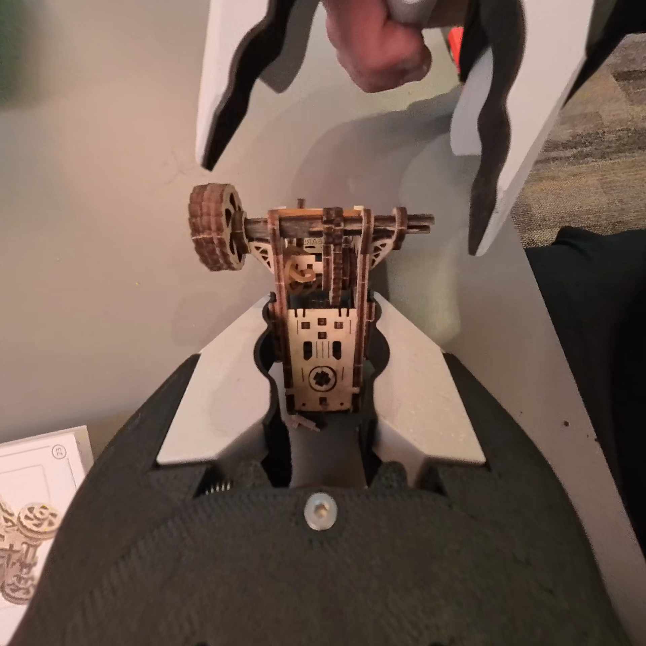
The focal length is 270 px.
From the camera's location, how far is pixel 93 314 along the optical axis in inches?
6.41

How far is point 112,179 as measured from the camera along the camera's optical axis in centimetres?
18.9

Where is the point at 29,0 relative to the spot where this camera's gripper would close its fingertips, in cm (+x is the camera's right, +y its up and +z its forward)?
(-25.9, 26.9, 8.8)

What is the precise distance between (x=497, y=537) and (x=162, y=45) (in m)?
0.359

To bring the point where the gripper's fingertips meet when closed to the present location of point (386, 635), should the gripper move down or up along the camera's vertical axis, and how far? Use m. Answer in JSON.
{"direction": "down", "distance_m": 0.058}

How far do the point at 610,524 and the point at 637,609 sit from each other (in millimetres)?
33

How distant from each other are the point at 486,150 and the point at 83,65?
31.4cm

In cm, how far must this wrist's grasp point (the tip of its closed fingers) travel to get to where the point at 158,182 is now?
14.6

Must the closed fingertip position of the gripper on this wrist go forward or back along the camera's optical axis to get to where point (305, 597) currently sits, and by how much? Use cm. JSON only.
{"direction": "back", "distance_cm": 11.2}

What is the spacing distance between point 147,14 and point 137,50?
0.044 metres

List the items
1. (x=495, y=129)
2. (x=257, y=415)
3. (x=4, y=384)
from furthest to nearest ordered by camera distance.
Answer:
(x=4, y=384) → (x=495, y=129) → (x=257, y=415)

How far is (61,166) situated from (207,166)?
0.560 feet

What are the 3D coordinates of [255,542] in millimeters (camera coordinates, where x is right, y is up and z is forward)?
(-11, -37, 45)

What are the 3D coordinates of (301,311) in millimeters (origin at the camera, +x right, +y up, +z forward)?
(-9, 5, 118)

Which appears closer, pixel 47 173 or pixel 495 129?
pixel 495 129

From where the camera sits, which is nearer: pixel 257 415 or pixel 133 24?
pixel 257 415

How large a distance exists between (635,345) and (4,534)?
1.077 ft

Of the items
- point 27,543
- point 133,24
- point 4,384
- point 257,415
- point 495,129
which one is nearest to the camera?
point 257,415

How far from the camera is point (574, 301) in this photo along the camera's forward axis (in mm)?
182

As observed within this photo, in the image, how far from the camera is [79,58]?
22.1 cm

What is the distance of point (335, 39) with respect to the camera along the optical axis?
0.141 m

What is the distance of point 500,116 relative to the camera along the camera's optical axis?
0.293 feet

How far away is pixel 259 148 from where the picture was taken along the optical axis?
0.642 ft

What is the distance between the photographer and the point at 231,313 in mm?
163

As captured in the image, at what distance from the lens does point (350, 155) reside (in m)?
0.194

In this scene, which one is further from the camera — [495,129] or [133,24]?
[133,24]

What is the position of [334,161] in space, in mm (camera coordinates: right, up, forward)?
(8, 115, 192)
